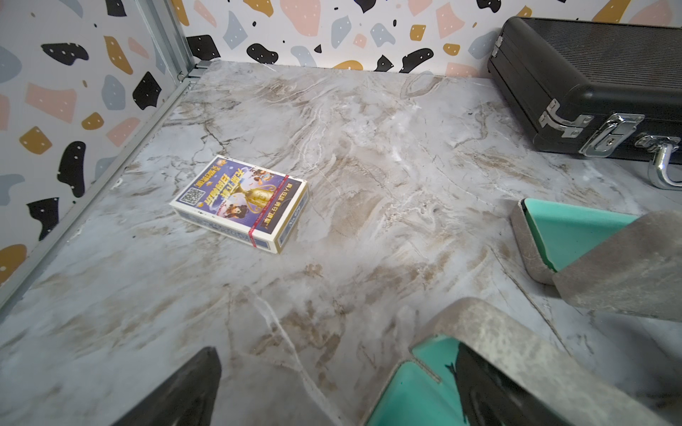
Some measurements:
From where the camera sits, does the spot at (262, 127) lie nearer than the card box at (239, 202)?
A) Yes B) No
Answer:
B) No
Can you tell how much farther the camera is from the spot at (301, 167) than from the spot at (274, 384)?
A) 20.4 centimeters B) 5.1 centimeters C) 40.7 centimeters D) 10.2 centimeters
Answer:
D) 10.2 centimeters
9 centimeters: is the spot at (324, 336) farther than that from the camera?
A) Yes B) No
Answer:
A) Yes
Tell me the distance from the viewpoint to the spot at (160, 175).
A) 39.5 centimeters B) 22.4 centimeters
Answer:
B) 22.4 centimeters
Estimate the camera's range to the spot at (215, 103).
A) 16.7 centimeters B) 53.5 centimeters C) 9.3 centimeters D) 29.9 centimeters
Answer:
D) 29.9 centimeters
How far does the spot at (159, 194) lie from the point of view of this shot?
A) 34.1 centimeters B) 21.0 centimeters C) 12.9 centimeters D) 55.4 centimeters
Answer:
B) 21.0 centimeters
